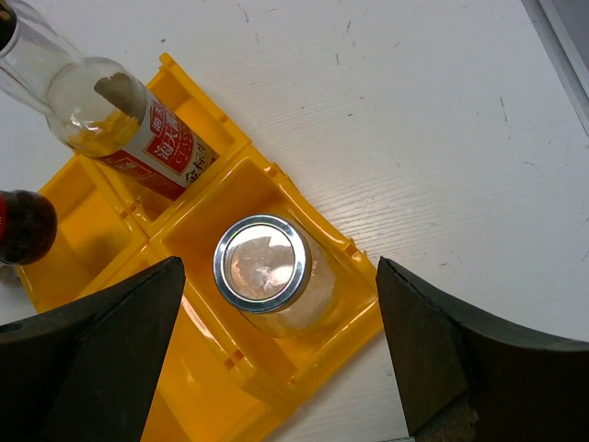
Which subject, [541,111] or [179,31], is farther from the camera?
[179,31]

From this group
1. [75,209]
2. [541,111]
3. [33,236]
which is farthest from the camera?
[75,209]

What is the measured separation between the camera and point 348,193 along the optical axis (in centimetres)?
35.2

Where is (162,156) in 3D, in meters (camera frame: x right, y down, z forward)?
(-0.098, -0.052, 0.265)

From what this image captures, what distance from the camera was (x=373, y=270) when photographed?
0.260 meters

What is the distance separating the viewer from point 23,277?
1.078 ft

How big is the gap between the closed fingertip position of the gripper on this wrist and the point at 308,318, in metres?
0.142

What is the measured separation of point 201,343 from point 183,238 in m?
0.108

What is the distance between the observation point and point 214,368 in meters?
0.341

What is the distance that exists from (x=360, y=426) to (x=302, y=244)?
17.6 centimetres

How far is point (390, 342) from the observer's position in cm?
13.0

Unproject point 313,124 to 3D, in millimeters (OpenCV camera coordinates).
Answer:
(20, -106, 377)

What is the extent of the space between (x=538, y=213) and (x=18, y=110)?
0.627 metres

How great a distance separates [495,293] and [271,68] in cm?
32.3

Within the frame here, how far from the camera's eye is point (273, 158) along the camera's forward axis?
1.243 feet

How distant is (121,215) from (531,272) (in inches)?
13.94

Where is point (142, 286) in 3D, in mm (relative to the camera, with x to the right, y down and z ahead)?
(-46, 18, 109)

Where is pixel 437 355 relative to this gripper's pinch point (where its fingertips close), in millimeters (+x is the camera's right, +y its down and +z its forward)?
(41, 15, -61)

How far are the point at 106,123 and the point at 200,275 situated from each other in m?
0.141

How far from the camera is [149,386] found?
11.5 centimetres

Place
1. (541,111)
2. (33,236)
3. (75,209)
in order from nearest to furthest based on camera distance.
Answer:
(33,236) < (541,111) < (75,209)

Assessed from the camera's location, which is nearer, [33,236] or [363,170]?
[33,236]

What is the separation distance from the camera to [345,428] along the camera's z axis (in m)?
0.304

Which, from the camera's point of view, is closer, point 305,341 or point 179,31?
point 305,341

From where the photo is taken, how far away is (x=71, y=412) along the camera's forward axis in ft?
0.246

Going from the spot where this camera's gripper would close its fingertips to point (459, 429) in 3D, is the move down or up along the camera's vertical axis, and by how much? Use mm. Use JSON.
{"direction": "down", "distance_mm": 28}

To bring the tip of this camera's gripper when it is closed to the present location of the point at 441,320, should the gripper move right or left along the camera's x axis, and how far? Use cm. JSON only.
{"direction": "right", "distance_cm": 4.1}
